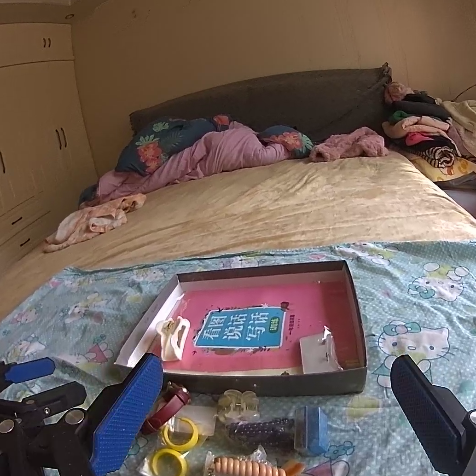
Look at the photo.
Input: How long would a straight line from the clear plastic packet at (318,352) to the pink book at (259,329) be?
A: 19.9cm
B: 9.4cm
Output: B
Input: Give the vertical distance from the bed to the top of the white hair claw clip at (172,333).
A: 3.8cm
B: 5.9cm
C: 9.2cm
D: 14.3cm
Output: A
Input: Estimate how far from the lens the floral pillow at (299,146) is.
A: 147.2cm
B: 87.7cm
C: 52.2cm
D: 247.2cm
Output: A
